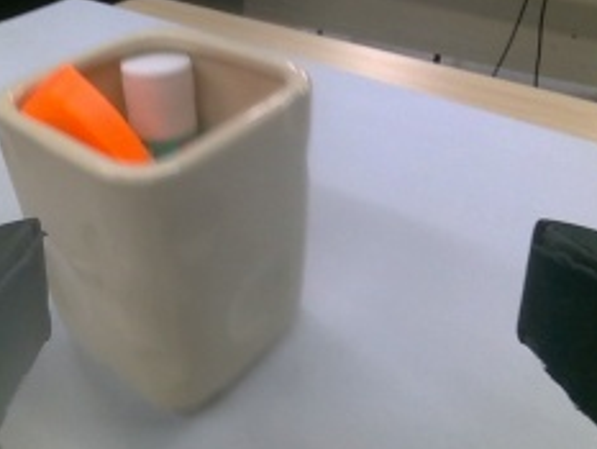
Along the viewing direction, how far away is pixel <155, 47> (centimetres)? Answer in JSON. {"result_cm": 20.0}
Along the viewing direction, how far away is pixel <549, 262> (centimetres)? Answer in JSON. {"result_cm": 9.3}
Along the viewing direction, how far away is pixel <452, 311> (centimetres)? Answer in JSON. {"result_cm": 24.5}
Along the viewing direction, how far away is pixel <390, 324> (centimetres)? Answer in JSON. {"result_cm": 23.7}
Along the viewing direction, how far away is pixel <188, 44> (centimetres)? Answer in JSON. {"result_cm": 19.6}
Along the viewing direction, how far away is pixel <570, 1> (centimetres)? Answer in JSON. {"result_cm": 129.3}
